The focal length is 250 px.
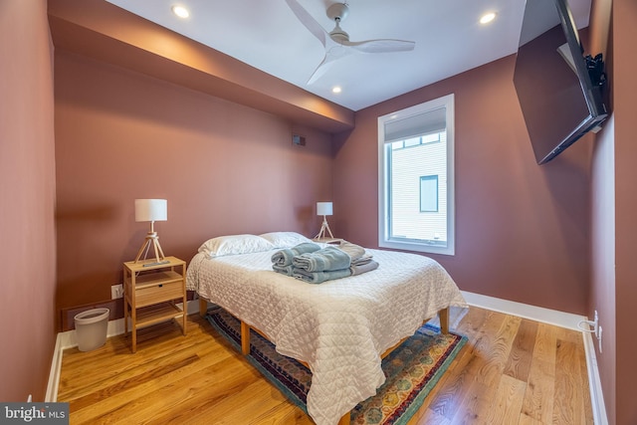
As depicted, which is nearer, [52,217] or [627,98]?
[627,98]

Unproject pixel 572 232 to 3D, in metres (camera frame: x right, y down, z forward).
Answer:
(2.30, 0.18, 2.26)

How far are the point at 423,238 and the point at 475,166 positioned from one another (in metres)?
1.07

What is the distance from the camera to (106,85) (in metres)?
2.26

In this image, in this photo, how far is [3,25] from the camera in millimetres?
870

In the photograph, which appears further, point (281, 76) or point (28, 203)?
point (281, 76)

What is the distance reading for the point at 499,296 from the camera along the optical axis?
105 inches

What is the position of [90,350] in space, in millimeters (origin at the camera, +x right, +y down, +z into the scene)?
(-1831, 1109, 2006)

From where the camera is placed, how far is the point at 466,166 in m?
2.87

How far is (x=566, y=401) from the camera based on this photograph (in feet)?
4.72

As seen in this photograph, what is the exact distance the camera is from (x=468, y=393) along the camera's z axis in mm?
1523

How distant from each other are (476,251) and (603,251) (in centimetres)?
143

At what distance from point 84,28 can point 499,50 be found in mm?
3554

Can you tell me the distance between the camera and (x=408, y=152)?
3426 millimetres

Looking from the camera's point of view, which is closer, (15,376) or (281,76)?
(15,376)

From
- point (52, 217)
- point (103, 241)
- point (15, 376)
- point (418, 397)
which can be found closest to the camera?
point (15, 376)

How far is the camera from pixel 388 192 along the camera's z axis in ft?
12.1

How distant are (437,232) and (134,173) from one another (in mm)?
3423

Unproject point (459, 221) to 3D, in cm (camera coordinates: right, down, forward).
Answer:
(165, 10, 293)

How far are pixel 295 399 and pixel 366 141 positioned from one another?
3.34 m

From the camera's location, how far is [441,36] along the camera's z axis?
7.41ft

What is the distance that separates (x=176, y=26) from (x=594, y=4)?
10.2 feet

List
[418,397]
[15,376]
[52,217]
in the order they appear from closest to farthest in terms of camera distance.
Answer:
[15,376] → [418,397] → [52,217]
